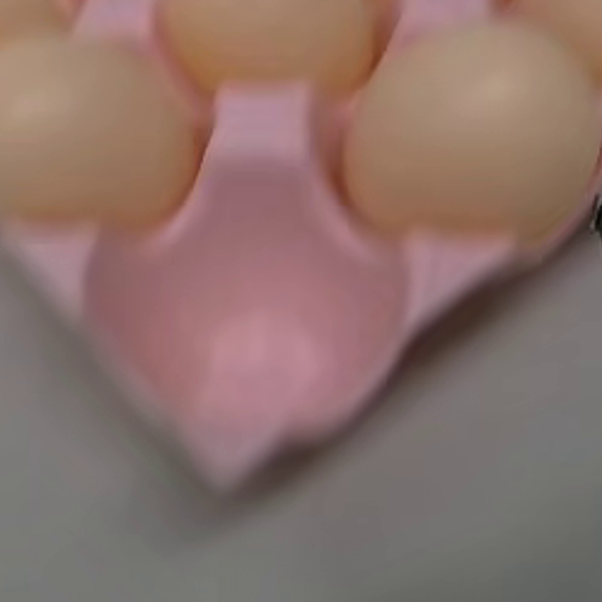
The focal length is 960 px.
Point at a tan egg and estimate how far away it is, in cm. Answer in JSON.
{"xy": [475, 131], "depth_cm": 14.3}
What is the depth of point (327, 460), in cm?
15.5
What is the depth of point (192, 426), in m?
0.136
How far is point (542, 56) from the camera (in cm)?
15.1
